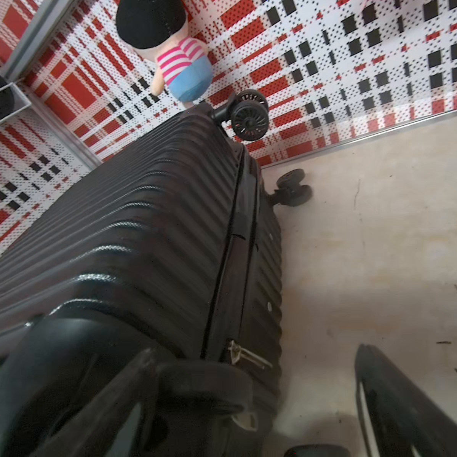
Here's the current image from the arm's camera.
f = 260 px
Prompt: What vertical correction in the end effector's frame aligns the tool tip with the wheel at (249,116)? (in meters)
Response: The gripper's vertical error to the wheel at (249,116), expressed in its own frame, is 0.057 m up.

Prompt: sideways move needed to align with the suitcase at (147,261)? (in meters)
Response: 0.071 m to the left to line up with the suitcase at (147,261).

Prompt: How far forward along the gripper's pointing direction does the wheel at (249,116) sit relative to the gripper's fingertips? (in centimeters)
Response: About 30.1 cm, forward only.

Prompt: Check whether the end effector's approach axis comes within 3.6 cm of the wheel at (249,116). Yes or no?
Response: no

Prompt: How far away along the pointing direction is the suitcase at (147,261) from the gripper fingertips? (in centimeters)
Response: 7.9 cm ahead.

